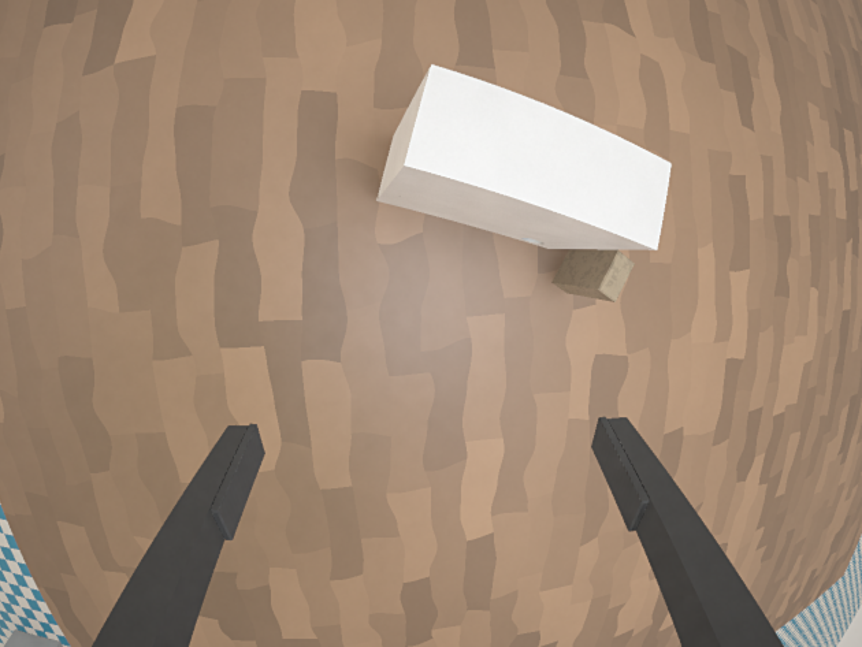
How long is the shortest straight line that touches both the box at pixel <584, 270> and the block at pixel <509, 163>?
~0.4 inches

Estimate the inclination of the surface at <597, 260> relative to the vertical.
~0°

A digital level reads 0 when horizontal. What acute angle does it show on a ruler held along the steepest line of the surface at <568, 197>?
~0°

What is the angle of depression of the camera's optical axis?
~75°

